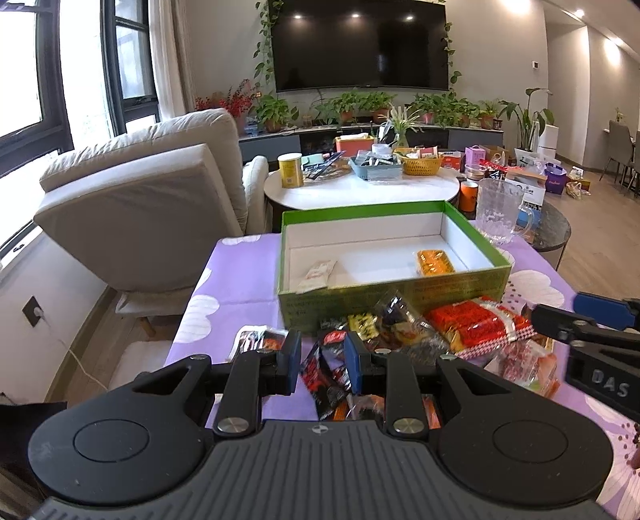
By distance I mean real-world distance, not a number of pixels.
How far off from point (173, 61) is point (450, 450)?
8.559ft

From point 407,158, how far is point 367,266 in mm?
792

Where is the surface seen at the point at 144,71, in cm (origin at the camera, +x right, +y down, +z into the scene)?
(-137.5, -154.0, 166.1)

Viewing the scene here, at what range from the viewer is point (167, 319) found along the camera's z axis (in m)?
1.12

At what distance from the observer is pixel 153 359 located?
952 mm

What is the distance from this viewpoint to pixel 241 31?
188.5 cm

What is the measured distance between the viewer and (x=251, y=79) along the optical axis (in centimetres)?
214.3

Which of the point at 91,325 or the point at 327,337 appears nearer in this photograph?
the point at 327,337

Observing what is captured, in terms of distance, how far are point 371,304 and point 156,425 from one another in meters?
0.28

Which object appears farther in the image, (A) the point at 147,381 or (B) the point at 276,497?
(A) the point at 147,381

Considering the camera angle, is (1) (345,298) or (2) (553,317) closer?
(2) (553,317)

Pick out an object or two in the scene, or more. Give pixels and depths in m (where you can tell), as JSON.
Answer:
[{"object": "orange packet", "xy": [435, 261], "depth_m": 0.379}, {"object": "green box", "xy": [384, 295], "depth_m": 0.311}, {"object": "pale long packet", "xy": [318, 273]}, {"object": "purple flowered table", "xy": [236, 287], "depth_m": 0.429}]

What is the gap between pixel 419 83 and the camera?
7.360ft

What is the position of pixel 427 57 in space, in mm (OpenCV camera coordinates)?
(966, -1910, 2093)

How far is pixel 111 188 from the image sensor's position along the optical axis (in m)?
0.53

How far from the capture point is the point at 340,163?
1186 mm

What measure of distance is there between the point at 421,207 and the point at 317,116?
2.26 m

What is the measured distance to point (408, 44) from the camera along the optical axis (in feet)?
6.63
